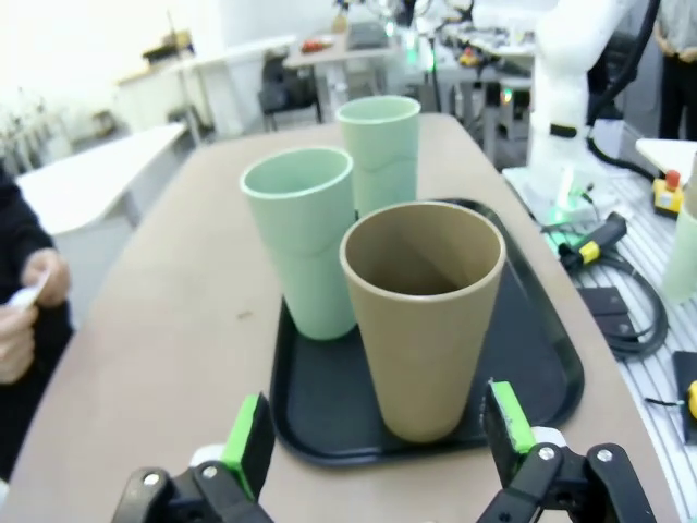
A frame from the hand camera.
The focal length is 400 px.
### What distance is the spot at pixel <78, 75> from the camera at?
3.870 m

### I'm wondering how far the spot at pixel <115, 116> is from the spot at pixel <112, 145>.
4.345 m

### please estimate depth for the spot at pixel <366, 255>
0.240 m

### Please tell me the depth of the spot at pixel <115, 116> as seen from the camera.
4.434 m

### Which of these is closer to the viewer: the spot at pixel <340, 472> or the spot at pixel <366, 131>?
the spot at pixel <340, 472>

### For this image, determine the depth of the spot at pixel <43, 158>.
3.944 m

### What's the 3D distance the spot at pixel <366, 255> to the spot at pixel <43, 158>?
5.601 m

### Distance of the spot at pixel <112, 145> from the lens?
1.132 m

